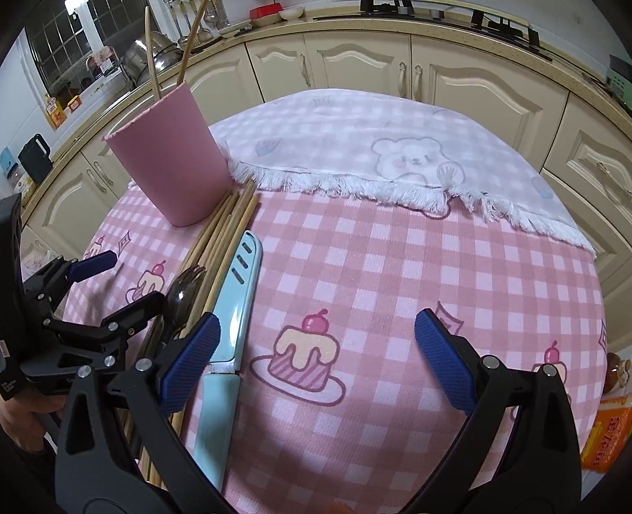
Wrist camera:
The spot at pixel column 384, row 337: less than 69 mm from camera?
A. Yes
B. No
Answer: B
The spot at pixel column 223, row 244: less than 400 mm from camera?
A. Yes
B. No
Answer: A
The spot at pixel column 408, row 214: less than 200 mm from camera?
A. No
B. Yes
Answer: B
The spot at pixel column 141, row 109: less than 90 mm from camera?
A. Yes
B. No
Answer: B
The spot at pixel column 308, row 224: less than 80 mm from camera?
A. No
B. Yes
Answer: A
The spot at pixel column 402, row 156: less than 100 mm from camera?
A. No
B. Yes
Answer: A
